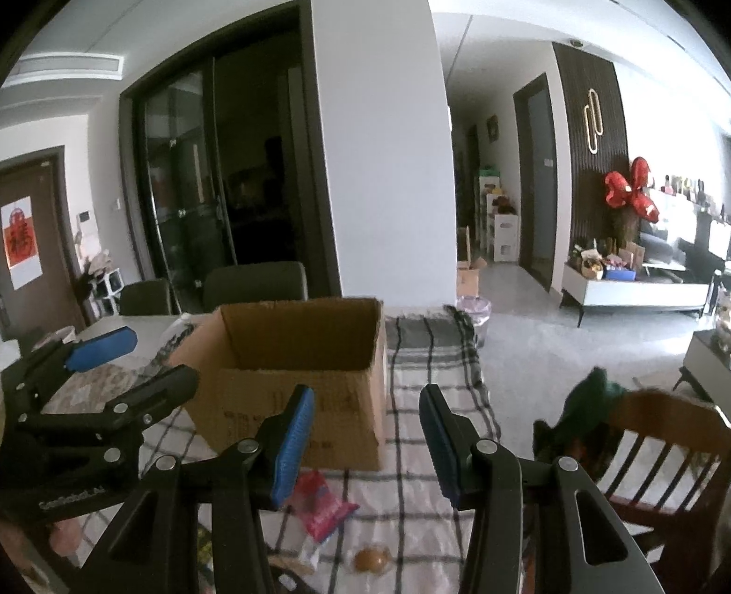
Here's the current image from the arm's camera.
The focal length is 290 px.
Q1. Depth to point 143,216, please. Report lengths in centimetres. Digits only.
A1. 159.3

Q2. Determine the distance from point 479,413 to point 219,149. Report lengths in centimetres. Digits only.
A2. 183.0

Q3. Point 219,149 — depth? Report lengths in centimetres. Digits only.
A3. 141.9

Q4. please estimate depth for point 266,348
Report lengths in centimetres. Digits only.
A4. 39.4

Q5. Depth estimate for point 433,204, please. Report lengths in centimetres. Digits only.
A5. 128.4

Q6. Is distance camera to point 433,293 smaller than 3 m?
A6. Yes.

